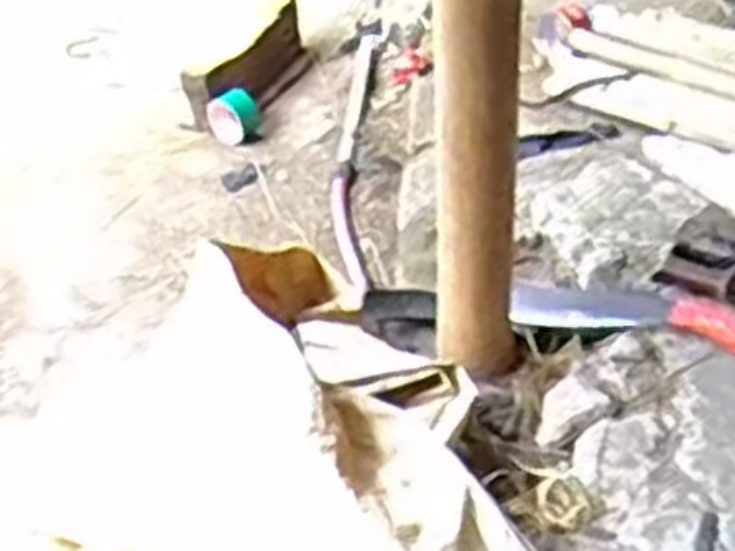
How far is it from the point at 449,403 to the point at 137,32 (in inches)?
51.10

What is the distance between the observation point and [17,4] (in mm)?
2339

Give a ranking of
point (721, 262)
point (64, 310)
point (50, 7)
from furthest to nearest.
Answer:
point (50, 7) > point (64, 310) > point (721, 262)

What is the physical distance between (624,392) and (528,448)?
11.2cm

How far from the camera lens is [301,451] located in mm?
1022

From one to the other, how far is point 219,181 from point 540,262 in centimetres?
57.1

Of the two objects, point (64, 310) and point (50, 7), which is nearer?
point (64, 310)

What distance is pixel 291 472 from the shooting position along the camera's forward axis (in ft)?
3.361

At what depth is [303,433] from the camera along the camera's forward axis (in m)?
1.025

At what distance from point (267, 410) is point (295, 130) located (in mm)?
797

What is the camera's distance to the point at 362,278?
148.2 centimetres

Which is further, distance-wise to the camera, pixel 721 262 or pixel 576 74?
pixel 576 74

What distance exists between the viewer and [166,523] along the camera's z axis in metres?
1.092

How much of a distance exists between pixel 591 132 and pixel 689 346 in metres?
0.457

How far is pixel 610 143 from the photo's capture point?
1.550 metres

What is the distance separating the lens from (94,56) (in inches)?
83.63

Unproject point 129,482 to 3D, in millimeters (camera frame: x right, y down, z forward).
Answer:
(-239, 208, 1152)

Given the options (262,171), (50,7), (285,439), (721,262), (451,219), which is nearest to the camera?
(285,439)

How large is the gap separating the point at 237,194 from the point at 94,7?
786 mm

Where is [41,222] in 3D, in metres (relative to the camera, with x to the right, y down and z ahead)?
(-0.488, -0.079, 1.723)

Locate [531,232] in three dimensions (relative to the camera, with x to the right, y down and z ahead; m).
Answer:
(0.197, -0.051, 1.404)

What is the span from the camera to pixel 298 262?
138.4cm
